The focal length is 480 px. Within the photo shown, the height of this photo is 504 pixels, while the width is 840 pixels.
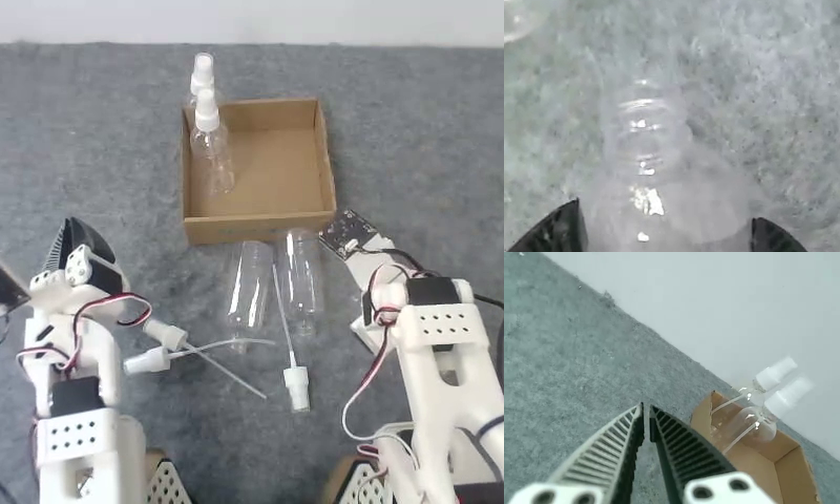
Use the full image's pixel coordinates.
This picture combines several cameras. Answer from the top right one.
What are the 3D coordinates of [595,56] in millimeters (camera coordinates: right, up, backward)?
(-22, 20, -140)

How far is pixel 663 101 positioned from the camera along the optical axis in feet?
0.480

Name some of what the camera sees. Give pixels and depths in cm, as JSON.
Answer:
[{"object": "uncapped bottle", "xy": [649, 153], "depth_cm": 14.1}]

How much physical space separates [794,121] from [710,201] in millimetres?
38

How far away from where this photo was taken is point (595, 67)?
14.1 cm

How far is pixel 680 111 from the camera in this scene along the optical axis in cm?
14.8

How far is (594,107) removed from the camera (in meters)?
0.144

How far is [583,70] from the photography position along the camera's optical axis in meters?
0.141

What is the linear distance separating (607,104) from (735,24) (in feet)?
0.146

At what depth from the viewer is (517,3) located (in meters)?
0.133

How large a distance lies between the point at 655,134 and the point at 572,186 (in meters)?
0.031

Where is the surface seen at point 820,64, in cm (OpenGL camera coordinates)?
(4.5, 1.9, -15.1)

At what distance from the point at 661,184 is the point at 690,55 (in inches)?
1.55

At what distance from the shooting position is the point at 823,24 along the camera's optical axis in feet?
0.485

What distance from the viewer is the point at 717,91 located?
14.8cm
